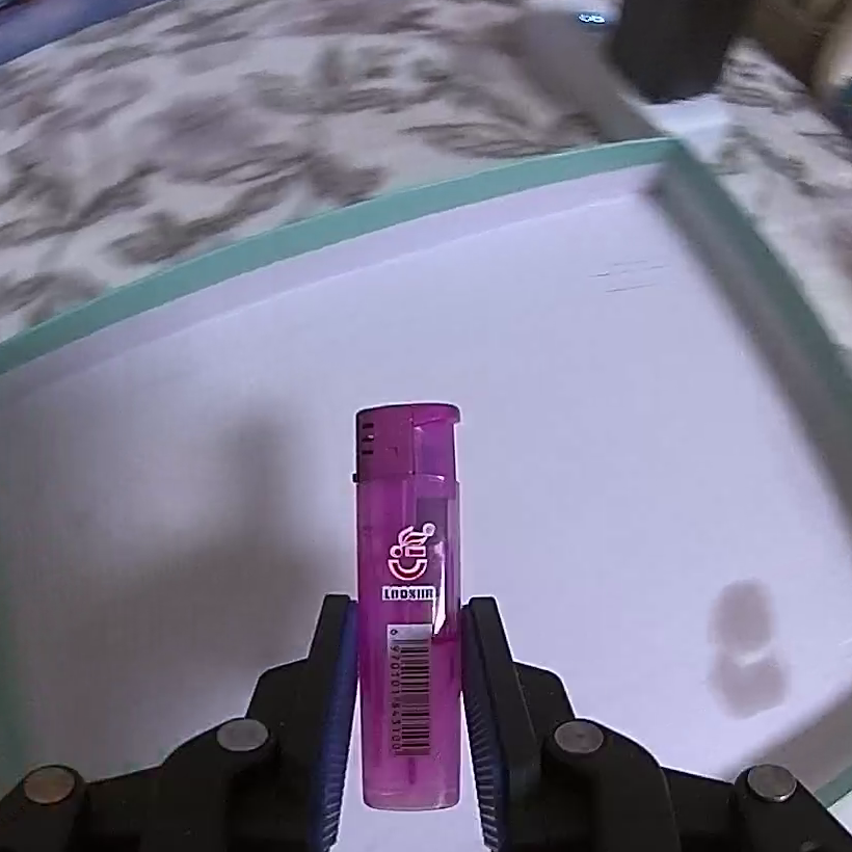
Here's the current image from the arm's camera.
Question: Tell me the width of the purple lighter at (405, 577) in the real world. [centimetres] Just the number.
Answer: 1.8

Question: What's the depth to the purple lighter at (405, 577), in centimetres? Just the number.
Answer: 11.0

